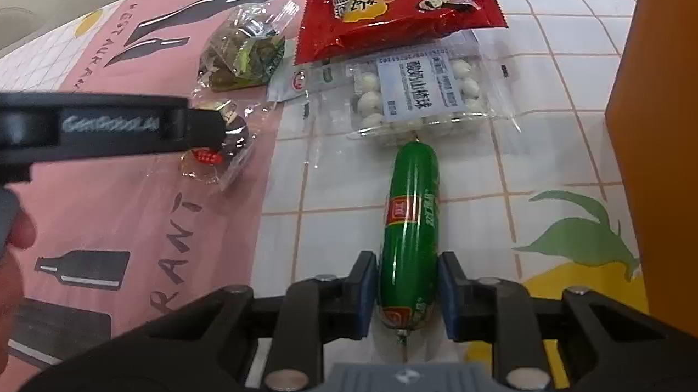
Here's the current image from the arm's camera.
Operator: How wide is the green sausage stick near [412, 223], so I know how far to open the claw?
(A) 1.9 centimeters
(B) 3.4 centimeters
Robot: (A) 1.9 centimeters
